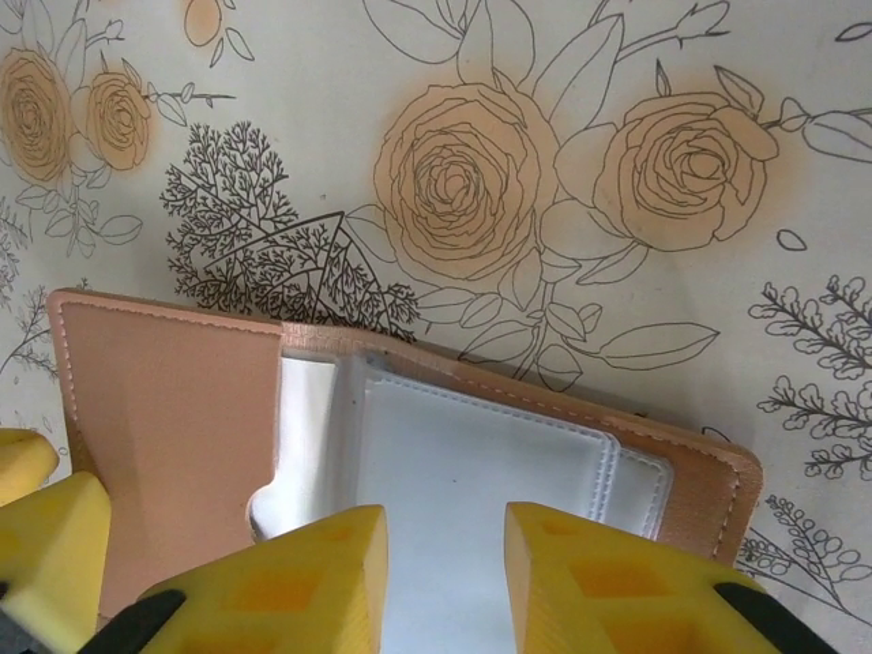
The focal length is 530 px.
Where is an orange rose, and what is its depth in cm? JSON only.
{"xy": [465, 169], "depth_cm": 10.6}
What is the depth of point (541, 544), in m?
0.07
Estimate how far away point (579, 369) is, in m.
0.10
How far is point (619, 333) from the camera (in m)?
0.10
